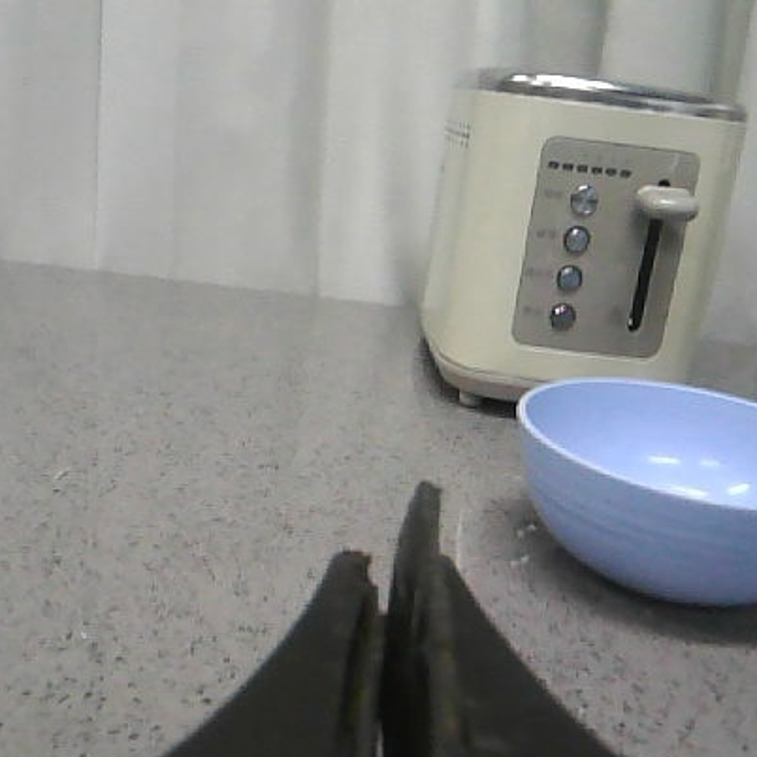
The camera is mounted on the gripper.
Q1. Moving the white toaster which way, right or left, would make it less off-centre in the picture?
A1. left

Q2. Which way does the blue bowl at [635, 490] travel if it's shoved inward, toward the photo's middle, right or left?
A2. left

